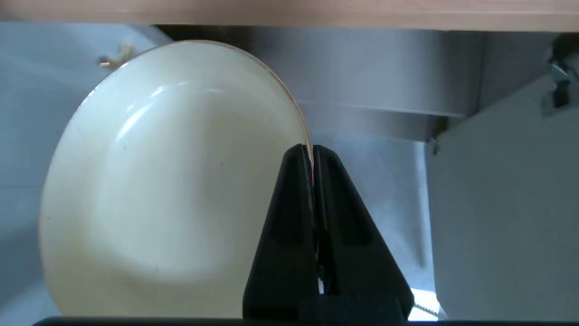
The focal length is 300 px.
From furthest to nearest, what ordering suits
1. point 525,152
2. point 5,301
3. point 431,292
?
1. point 431,292
2. point 5,301
3. point 525,152

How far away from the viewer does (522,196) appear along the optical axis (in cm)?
28.2

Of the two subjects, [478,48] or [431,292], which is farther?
[431,292]

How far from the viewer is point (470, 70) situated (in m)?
0.44

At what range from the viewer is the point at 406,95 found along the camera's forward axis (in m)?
0.47

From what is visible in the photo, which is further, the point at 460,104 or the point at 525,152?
the point at 460,104

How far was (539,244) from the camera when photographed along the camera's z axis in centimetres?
25.5

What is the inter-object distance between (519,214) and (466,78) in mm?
239

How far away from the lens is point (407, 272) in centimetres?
84.9

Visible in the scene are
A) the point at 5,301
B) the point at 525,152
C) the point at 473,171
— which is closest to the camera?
the point at 525,152

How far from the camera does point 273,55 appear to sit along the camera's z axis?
1.701ft

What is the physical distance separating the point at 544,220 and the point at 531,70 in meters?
0.14

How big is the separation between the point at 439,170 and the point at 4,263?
0.86 meters

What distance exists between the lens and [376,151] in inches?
35.36

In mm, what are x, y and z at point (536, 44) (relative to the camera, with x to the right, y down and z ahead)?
(234, -111, 277)

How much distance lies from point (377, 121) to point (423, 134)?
10.8 centimetres

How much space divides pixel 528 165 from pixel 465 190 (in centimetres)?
17.7

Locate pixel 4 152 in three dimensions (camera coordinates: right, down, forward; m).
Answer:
(-0.482, -0.014, 0.490)

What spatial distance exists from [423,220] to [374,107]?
521mm

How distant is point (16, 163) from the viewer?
0.51 metres

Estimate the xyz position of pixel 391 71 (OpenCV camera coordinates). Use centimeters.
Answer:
(16.3, -14.5, 47.1)

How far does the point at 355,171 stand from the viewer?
35.55 inches
